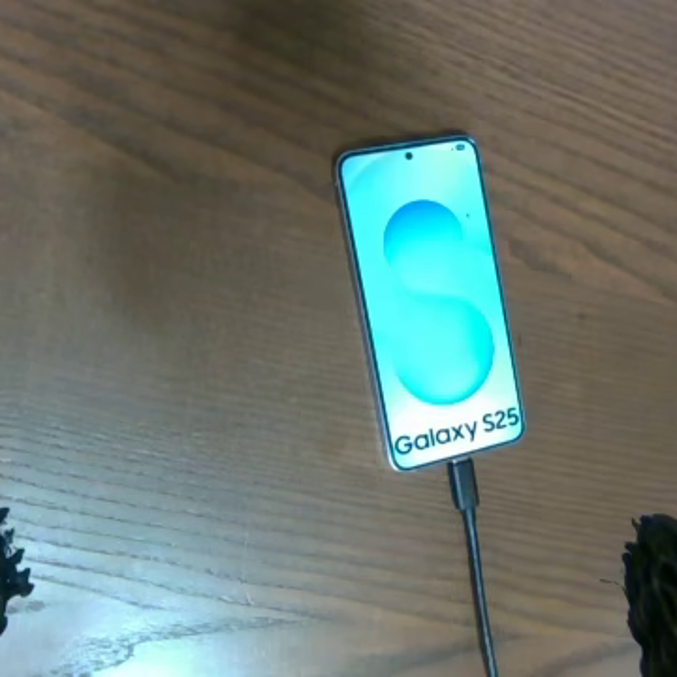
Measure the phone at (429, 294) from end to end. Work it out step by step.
True span: about 14.6 cm
Opposite edges: (403, 143), (458, 458)
Span in pixels = sqrt((458 - 403)^2 + (458 - 143)^2) = 320 px
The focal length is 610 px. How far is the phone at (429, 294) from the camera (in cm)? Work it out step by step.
Depth = focal length * true span / span in pixels = 610 * 14.6 / 320 = 27.8 cm
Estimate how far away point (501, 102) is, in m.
0.294
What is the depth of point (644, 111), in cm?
31.5
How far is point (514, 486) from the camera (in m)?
0.300
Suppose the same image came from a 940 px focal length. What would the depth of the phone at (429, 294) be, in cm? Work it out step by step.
Depth = focal length * true span / span in pixels = 940 * 14.6 / 320 = 42.9 cm
